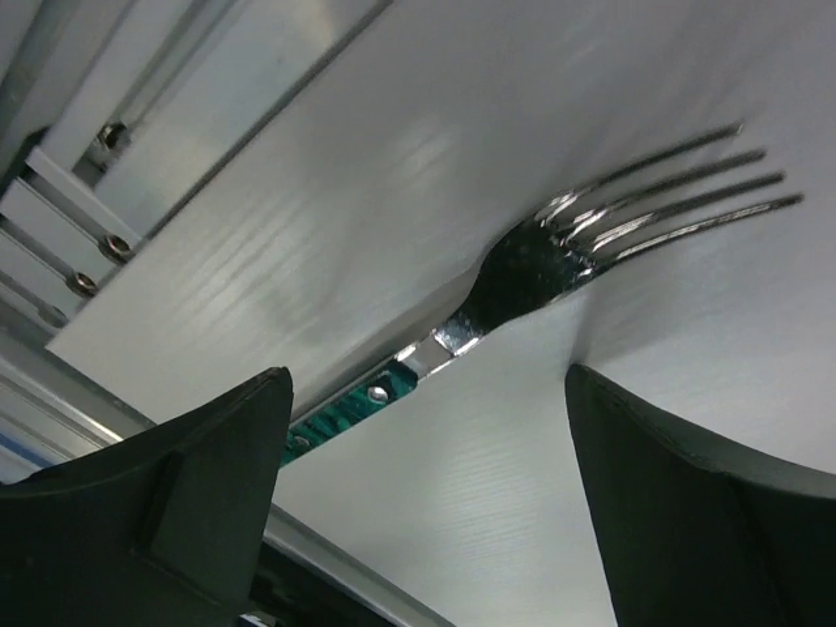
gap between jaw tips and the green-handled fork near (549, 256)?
About 5.1 cm
